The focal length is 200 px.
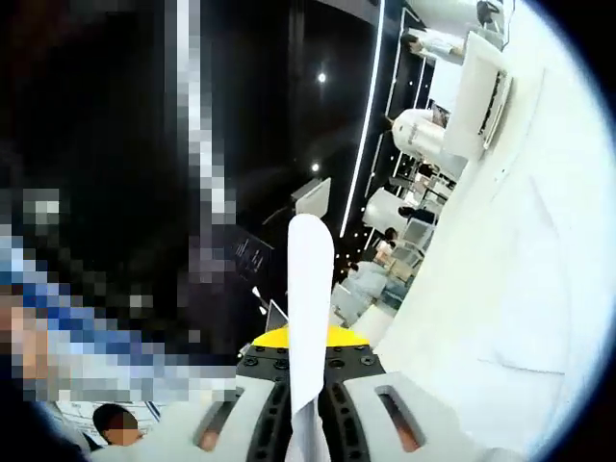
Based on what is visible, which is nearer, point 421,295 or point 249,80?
point 421,295

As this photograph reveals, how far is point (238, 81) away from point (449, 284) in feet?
7.918

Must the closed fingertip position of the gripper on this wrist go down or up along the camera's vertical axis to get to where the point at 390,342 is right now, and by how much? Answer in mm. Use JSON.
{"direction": "down", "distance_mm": 204}

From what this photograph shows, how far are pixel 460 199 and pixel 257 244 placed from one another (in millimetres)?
802

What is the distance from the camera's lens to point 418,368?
19.3 centimetres

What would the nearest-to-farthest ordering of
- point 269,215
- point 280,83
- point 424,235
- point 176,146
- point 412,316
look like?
point 412,316, point 176,146, point 280,83, point 424,235, point 269,215

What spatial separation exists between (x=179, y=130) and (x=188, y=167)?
17.39 inches

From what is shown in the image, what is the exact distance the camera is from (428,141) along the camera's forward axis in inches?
59.00

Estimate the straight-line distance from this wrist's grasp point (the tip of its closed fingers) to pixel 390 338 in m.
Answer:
0.414

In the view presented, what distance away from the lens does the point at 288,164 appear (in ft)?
9.575

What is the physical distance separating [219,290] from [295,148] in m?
2.537

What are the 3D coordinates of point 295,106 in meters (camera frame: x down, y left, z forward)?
(-1.750, 0.178, 2.377)

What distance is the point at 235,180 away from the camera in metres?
2.415

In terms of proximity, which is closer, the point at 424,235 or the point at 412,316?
the point at 412,316

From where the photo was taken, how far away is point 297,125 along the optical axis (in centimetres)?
260.6

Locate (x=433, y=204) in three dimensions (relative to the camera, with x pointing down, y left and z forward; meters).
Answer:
(-0.515, -2.184, 3.041)

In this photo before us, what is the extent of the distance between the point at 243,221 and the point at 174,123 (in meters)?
1.750

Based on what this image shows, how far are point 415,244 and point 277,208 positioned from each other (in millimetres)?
2249

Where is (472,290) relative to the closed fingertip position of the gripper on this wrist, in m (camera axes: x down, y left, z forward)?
(0.019, -0.205, 0.068)

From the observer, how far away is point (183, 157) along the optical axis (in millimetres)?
1707

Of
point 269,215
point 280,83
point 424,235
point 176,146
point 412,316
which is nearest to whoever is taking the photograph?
point 412,316

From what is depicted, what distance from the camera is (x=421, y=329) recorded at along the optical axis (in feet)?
0.941

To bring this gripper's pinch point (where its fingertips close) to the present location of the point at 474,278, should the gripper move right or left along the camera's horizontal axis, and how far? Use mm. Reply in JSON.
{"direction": "right", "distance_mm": 218}

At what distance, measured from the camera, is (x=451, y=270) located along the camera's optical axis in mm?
322

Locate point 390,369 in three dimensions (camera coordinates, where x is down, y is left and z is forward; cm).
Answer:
(23.7, -14.3, 27.6)

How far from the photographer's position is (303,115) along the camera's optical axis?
257.7 cm

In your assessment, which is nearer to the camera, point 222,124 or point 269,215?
point 222,124
